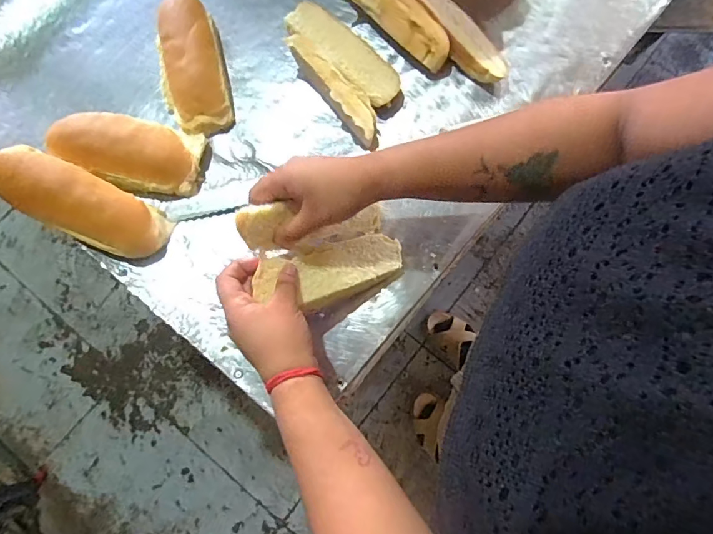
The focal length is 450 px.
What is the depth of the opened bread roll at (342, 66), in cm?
49.5
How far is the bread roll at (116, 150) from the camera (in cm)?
46.6
